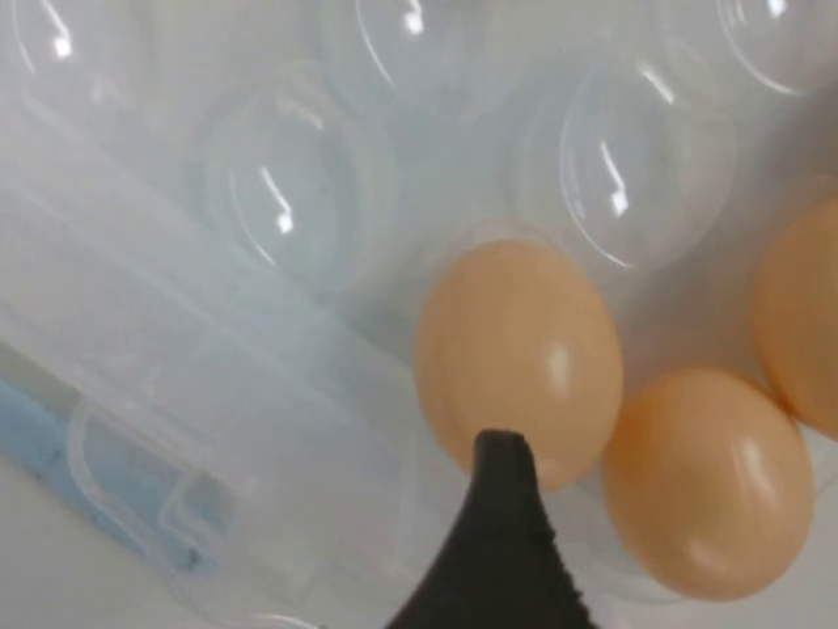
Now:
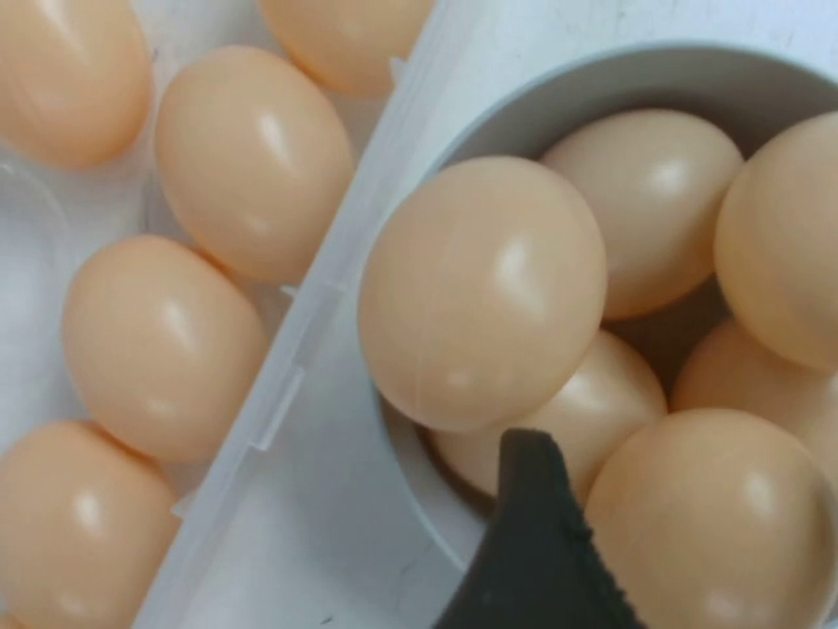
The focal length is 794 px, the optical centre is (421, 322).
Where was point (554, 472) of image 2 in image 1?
on the gripper
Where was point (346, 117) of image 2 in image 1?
out of view
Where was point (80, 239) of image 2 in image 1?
out of view
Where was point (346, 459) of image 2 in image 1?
out of view
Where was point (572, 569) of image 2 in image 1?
on the gripper
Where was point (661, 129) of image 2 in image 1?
out of view
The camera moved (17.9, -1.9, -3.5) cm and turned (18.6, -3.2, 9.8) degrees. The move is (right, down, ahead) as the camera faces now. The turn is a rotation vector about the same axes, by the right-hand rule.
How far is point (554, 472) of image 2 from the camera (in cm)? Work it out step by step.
Same point in image 1: it moves with the camera, so can't triangulate
Depth ≈ 9.8 cm
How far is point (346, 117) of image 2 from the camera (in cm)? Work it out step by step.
Same point in image 1: out of view, so can't triangulate
Depth ≈ 21.6 cm
